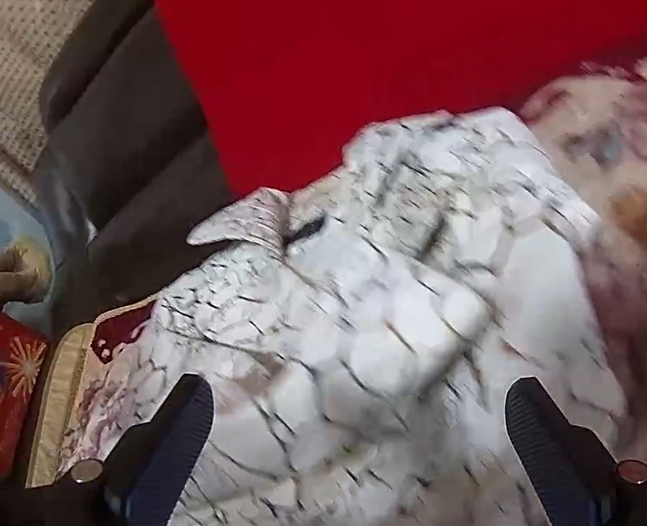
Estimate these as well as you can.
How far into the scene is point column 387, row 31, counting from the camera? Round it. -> about 41 centimetres
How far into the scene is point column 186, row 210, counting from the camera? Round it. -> about 64 centimetres
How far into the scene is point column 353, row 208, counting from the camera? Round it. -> about 39 centimetres
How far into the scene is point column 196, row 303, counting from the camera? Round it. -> about 44 centimetres
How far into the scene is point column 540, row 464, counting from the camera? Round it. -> about 8 centimetres
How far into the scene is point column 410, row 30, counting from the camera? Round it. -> about 40 centimetres
